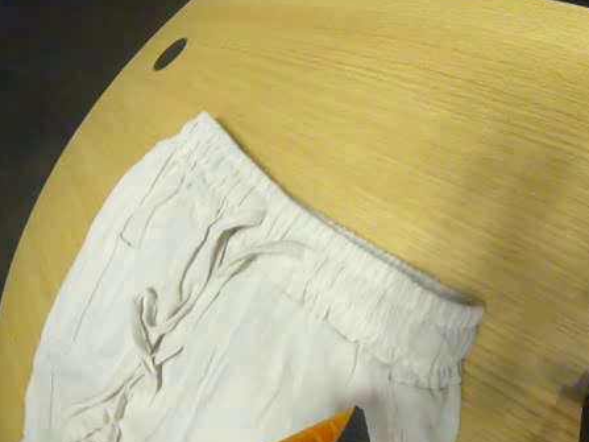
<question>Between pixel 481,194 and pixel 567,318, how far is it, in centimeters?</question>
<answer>7.9 centimeters</answer>
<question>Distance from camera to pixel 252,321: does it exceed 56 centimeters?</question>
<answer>no</answer>
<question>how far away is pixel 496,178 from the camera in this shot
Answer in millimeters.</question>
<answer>187 millimeters</answer>
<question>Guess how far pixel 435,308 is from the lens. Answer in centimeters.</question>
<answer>16.6 centimeters</answer>
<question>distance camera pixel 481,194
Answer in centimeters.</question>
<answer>18.8 centimeters</answer>
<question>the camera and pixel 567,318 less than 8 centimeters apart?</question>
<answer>no</answer>
